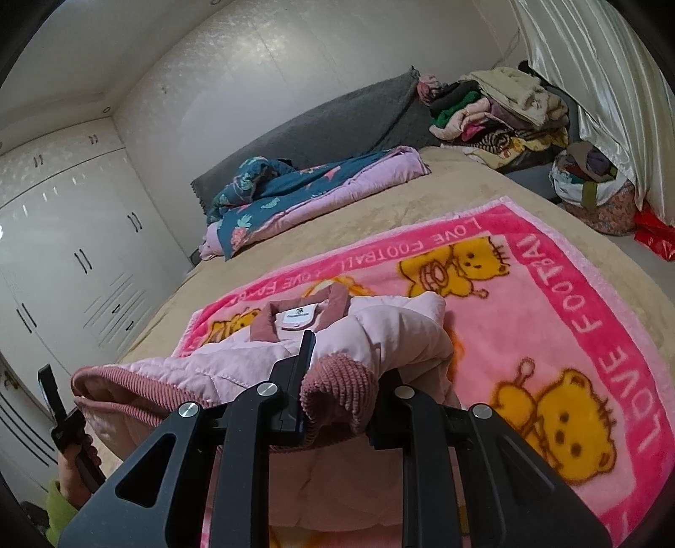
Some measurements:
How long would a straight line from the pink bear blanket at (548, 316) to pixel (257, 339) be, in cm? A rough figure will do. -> 53
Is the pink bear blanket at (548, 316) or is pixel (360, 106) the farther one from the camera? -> pixel (360, 106)
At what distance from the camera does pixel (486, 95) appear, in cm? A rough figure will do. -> 108
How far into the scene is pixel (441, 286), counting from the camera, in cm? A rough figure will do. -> 46
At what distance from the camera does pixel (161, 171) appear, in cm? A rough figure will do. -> 221
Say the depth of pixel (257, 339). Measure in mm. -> 514
